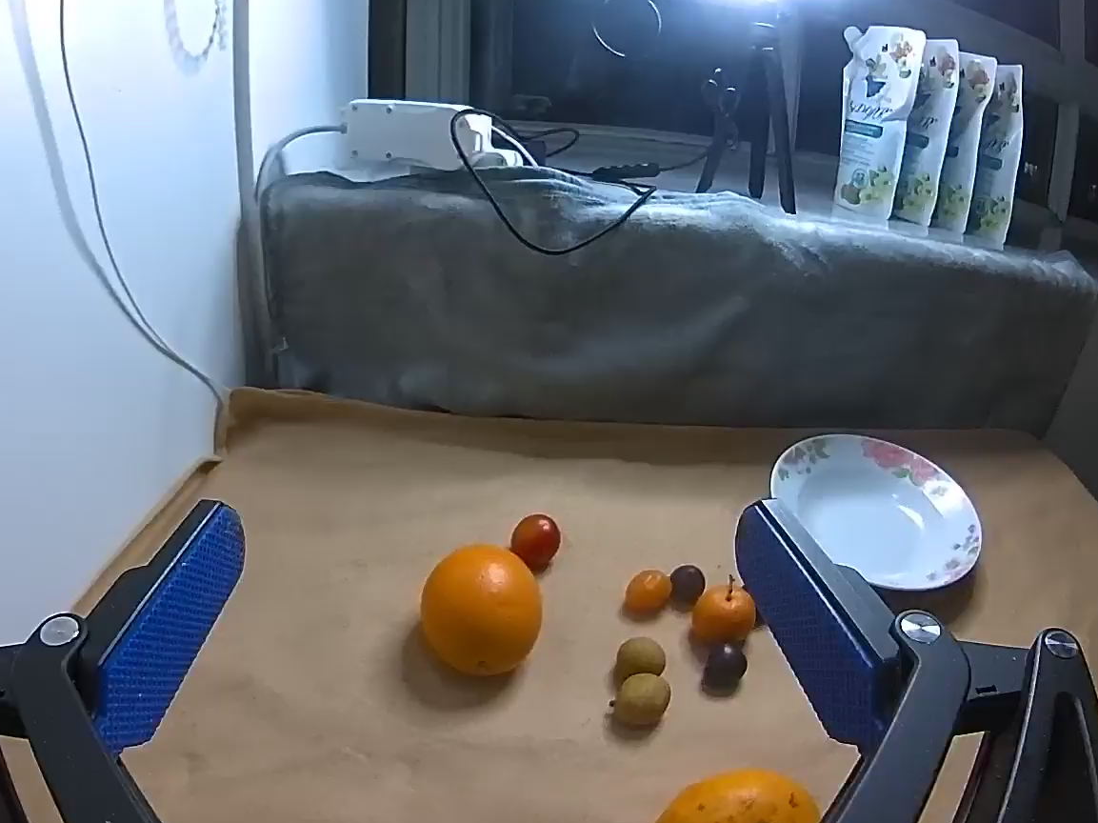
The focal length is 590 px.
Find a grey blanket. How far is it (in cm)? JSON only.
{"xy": [722, 309], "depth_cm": 41.6}
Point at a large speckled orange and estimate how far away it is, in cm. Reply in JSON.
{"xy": [717, 812], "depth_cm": 15.2}
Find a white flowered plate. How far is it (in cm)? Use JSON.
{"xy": [886, 511], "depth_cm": 36.7}
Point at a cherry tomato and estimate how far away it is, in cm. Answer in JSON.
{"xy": [537, 536], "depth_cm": 34.5}
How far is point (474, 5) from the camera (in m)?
1.063
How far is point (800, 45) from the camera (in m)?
0.972
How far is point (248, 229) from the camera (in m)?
0.456
